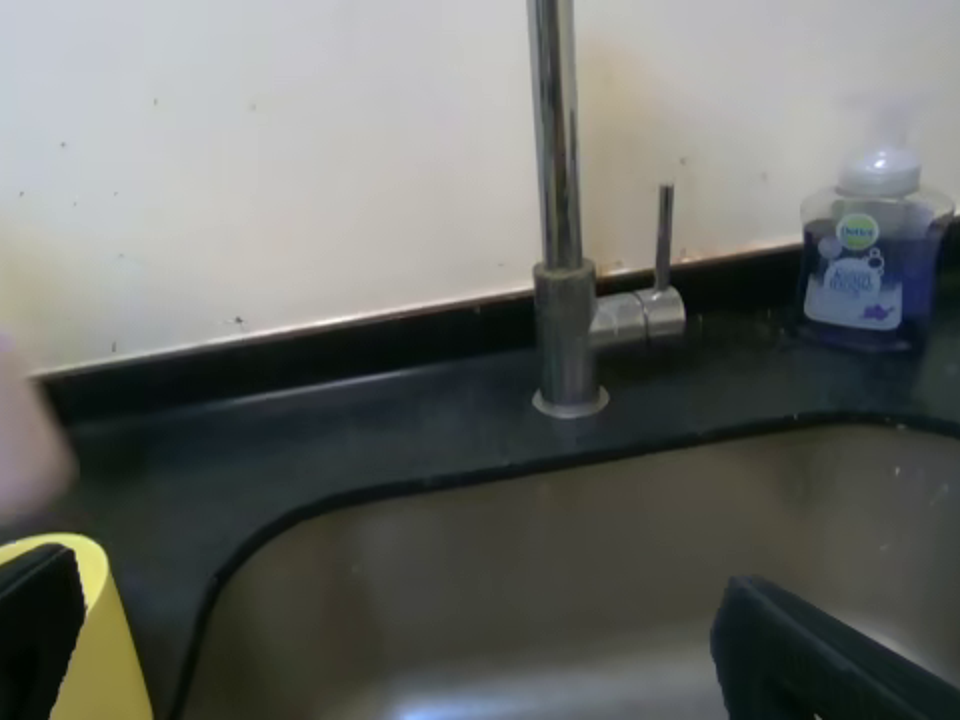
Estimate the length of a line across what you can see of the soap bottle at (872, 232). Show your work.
Physical span ≈ 18.7 cm
Endpoints: (848, 346), (900, 105)
Span in pixels = √((900 − 848)² + (346 − 105)²) = 247 px
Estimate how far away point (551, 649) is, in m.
0.448
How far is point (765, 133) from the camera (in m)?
0.480
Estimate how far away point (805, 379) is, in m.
0.429
